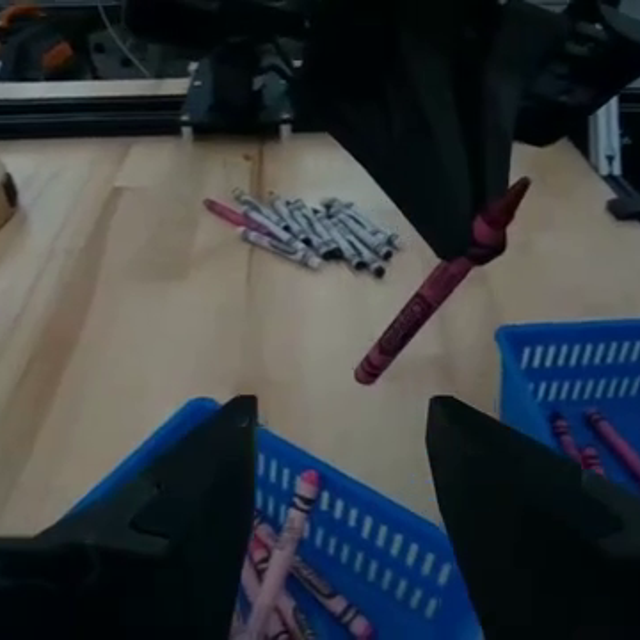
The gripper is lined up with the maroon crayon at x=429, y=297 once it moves 0.028 m right and 0.005 m up.
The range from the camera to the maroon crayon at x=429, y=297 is 0.171 m.
